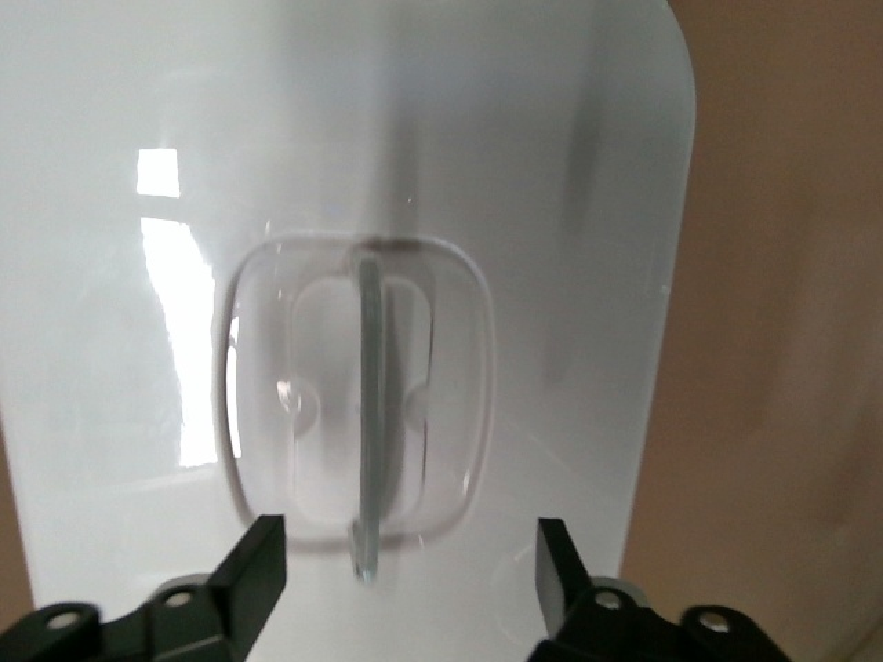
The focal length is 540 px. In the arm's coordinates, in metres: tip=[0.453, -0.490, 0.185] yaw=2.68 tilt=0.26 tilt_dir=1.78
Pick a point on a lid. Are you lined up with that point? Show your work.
Lid: at (178, 276)
Spot straight below the gripper: (396, 444)
Offset right in the image ≈ -0.074 m
Offset up in the image ≈ 0.075 m
Image right, in the arm's axes = (cos(yaw), sin(yaw)) = (cos(2.68), sin(2.68)) = (-0.895, 0.445)
Image up, in the arm's axes = (-sin(yaw), cos(yaw)) = (-0.445, -0.895)
Move = offset right × image right + offset up × image up = -0.074 × (-0.895, 0.445) + 0.075 × (-0.445, -0.895) = (0.033, -0.100) m
Goal = tip + move = (0.453, -0.490) + (0.033, -0.100) = (0.486, -0.590) m
Distance to move = √(0.033² + (-0.100)²) = 0.105 m
Lined up (within 0.02 m)? 0.105 ≥ 0.02, so no
